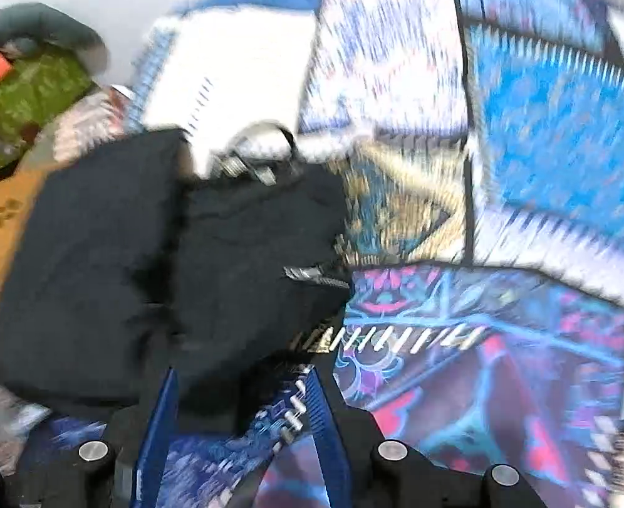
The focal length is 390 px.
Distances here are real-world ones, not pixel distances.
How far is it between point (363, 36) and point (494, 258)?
26.3cm

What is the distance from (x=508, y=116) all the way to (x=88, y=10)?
1500mm

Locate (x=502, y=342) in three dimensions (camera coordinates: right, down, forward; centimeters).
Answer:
(8.9, 3.8, 16.0)

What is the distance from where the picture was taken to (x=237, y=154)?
1.026 feet

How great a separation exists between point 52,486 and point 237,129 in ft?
1.051

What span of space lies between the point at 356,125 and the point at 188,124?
0.155m

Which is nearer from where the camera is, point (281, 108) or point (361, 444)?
point (361, 444)

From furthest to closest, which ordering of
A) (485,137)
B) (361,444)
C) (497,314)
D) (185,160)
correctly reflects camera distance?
(185,160)
(485,137)
(497,314)
(361,444)

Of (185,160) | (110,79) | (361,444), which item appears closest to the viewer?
(361,444)

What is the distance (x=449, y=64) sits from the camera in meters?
0.309

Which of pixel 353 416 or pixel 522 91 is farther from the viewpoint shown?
pixel 522 91

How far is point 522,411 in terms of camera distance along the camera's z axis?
0.139 meters

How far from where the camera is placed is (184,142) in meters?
0.318

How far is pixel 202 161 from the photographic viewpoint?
319 mm

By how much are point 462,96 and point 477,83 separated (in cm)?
2.7

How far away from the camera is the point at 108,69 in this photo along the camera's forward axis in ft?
4.381

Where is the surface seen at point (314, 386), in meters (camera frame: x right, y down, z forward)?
(0.001, 0.038, 0.107)

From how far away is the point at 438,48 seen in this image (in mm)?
316

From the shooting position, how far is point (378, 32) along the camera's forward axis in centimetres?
33.5

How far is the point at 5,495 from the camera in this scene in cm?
5.0

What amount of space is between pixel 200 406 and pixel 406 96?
0.923 ft

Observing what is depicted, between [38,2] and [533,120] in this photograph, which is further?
[38,2]

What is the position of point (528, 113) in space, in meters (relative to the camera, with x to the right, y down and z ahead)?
(0.190, -0.120, 0.279)
